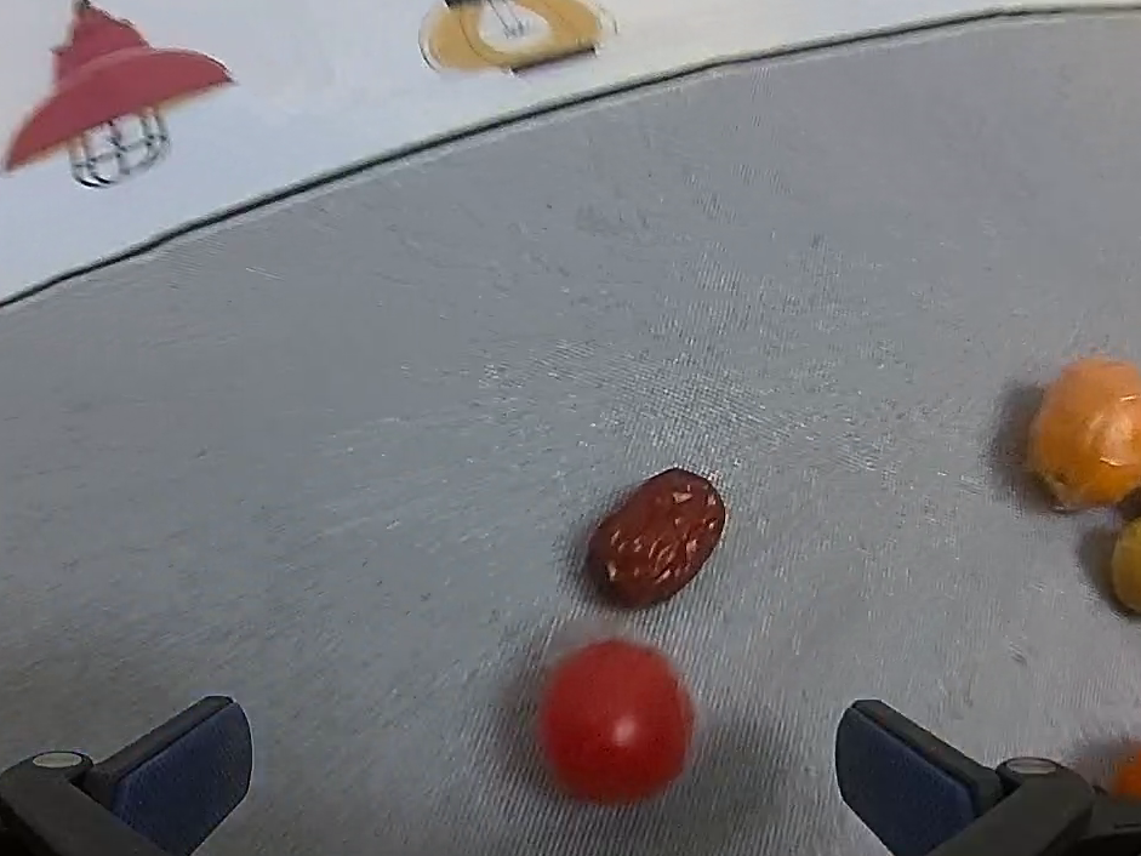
Q: If you swept your gaze across the photo from one side edge to the other, which edge, right or left, should you start from to reach the grey cloth @ (x=303, y=460) as early as possible?
A: Left.
Q: Say someone nudges the grey cloth @ (x=303, y=460) straight away from the middle of the picture. Would it slide right or left?
A: Left.
